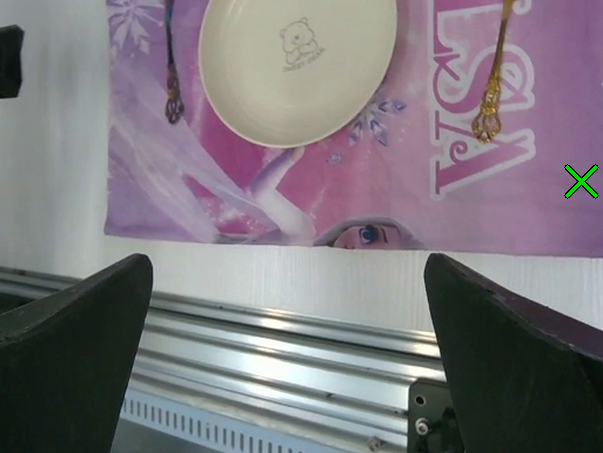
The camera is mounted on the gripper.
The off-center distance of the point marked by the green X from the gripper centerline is 208 mm right.
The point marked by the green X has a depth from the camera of 329 mm.
